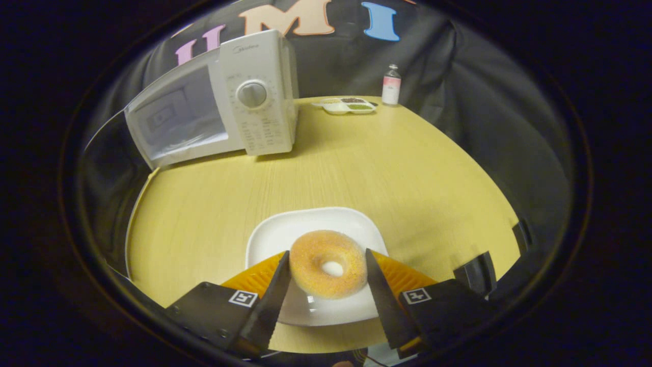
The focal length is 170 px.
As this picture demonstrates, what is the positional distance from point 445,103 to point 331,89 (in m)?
0.57

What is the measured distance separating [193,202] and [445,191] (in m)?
0.42

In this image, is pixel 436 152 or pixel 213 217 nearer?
pixel 213 217

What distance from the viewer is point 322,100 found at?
0.48m

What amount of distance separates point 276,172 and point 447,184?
11.57 inches

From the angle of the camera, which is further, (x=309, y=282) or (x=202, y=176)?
(x=202, y=176)

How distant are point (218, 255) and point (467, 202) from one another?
0.38 m

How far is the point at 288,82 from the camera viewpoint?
0.22m

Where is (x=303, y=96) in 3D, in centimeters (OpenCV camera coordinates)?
(-9.7, -41.9, 57.4)

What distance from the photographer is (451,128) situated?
0.61m

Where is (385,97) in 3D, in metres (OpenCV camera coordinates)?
(0.208, -0.360, 0.481)

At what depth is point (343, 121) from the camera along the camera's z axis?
389mm

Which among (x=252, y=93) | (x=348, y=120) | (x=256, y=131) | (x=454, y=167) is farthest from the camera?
(x=348, y=120)

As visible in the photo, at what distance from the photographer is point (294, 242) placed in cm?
13.8

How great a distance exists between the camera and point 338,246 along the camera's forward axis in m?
0.13

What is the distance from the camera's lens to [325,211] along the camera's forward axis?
0.626 ft

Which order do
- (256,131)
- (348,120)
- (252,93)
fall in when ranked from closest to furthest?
1. (252,93)
2. (256,131)
3. (348,120)

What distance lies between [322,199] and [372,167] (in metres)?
0.10

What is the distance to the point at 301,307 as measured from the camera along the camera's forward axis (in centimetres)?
11.4

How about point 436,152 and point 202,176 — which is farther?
point 436,152

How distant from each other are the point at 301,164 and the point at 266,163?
0.218 ft

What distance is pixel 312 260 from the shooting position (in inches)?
4.87

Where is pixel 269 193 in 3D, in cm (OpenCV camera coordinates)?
(-8.3, 1.2, 22.5)
